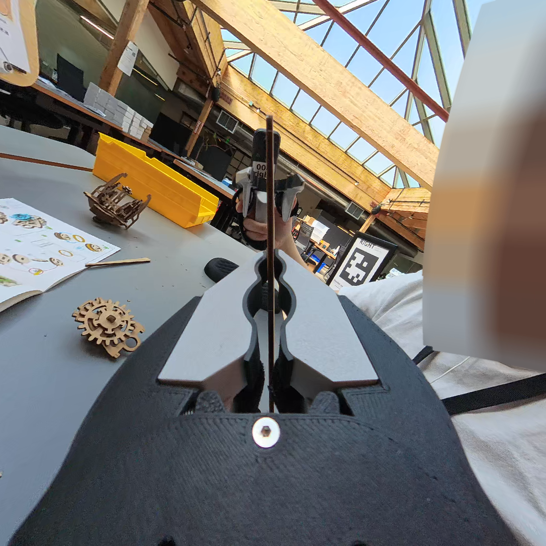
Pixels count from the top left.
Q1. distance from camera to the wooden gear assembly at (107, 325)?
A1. 19.7 centimeters

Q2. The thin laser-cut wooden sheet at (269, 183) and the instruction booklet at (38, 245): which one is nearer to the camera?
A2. The thin laser-cut wooden sheet

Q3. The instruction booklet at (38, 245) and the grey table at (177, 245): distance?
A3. 24.9 centimeters

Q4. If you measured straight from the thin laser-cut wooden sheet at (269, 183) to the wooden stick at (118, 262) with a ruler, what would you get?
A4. 28.9 centimeters

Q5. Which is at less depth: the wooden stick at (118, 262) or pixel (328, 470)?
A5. Pixel (328, 470)

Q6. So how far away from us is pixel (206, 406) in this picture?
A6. 5.8 centimeters

